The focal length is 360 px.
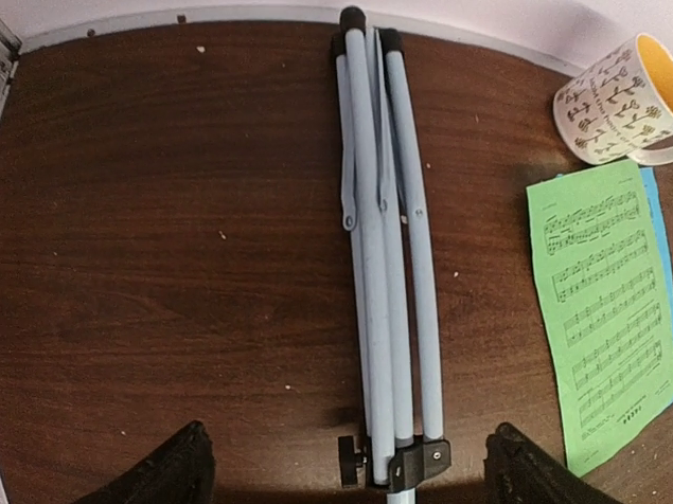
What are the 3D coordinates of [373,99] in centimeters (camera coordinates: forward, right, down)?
(22.3, 2.4, -10.2)

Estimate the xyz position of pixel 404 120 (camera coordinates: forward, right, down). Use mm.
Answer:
(231, 46, -91)

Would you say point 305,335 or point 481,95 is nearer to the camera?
point 305,335

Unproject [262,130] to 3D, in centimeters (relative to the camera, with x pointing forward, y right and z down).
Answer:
(24.5, -5.4, -8.8)

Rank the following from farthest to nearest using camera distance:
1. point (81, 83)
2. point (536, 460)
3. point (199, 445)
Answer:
point (81, 83)
point (199, 445)
point (536, 460)

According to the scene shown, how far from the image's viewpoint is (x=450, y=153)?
0.869 ft

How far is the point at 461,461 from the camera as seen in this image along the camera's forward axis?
0.236 m

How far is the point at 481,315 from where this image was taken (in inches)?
9.93

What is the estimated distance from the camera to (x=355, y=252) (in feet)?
0.742

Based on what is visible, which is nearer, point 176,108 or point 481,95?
point 176,108

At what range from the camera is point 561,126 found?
0.275m

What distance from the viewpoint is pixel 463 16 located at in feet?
0.900

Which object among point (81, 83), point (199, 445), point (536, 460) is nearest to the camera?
point (536, 460)

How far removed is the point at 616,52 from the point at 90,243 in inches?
17.09

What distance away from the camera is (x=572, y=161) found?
28.6 cm

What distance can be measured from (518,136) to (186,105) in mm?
278

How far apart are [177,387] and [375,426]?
5.31 inches

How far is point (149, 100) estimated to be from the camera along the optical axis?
0.774 ft

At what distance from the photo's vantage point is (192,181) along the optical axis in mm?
234

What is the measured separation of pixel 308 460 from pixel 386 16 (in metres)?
0.372

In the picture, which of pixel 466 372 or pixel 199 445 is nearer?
pixel 199 445

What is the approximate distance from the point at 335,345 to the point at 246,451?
0.100 m

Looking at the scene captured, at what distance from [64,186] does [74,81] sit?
0.099 metres
